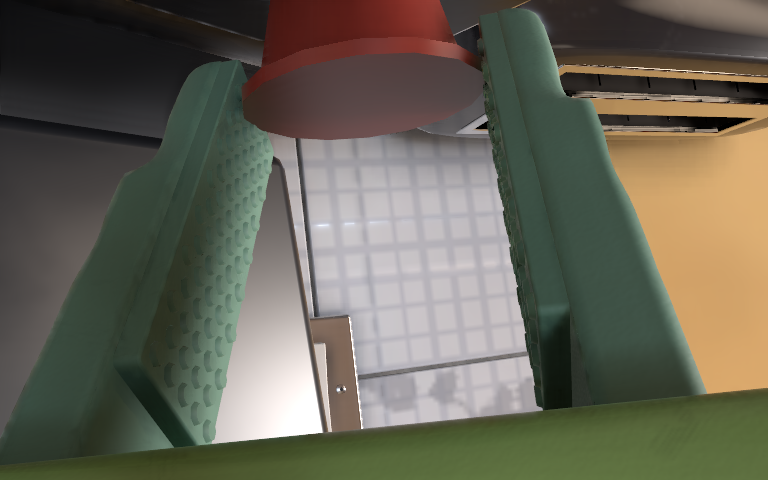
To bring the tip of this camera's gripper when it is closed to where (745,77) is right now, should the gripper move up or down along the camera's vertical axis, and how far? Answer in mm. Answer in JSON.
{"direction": "up", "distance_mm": 52}

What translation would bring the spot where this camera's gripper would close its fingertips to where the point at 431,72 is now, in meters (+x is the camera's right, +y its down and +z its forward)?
(0.011, 0.009, -0.027)

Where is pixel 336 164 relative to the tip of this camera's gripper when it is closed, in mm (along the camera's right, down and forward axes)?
(-27, -11, 295)

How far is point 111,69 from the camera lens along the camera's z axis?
18.0 centimetres

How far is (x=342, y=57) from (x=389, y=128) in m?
0.039

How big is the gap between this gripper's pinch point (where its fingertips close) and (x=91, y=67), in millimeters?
80

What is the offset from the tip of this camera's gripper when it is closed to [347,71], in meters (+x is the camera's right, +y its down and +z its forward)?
(-0.003, 0.010, -0.031)

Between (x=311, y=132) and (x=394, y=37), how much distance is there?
39mm

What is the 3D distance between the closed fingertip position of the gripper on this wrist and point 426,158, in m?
0.320

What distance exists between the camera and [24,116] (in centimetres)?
20.5

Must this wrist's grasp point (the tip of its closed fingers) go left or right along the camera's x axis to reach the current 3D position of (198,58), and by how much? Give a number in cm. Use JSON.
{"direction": "left", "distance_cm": 4.5}

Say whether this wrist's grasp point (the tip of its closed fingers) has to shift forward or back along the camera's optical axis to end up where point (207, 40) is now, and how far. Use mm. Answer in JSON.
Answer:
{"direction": "forward", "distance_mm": 32}

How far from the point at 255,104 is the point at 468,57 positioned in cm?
3.7

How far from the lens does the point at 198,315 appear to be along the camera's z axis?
9.5 centimetres

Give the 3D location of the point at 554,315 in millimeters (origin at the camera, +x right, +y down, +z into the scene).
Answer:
(18, 8, 72)

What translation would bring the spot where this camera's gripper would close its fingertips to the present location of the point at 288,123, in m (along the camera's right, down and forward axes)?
(-0.015, 0.014, -0.009)

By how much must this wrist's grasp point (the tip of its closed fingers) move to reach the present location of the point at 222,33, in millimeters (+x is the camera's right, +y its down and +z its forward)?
(-37, -15, 33)

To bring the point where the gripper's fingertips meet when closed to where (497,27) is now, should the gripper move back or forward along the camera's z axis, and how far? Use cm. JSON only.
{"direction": "back", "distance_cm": 2.3}

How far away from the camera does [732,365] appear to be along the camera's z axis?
0.529 m

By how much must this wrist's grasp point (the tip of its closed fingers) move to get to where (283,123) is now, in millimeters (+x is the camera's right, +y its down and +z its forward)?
(-16, 14, -10)
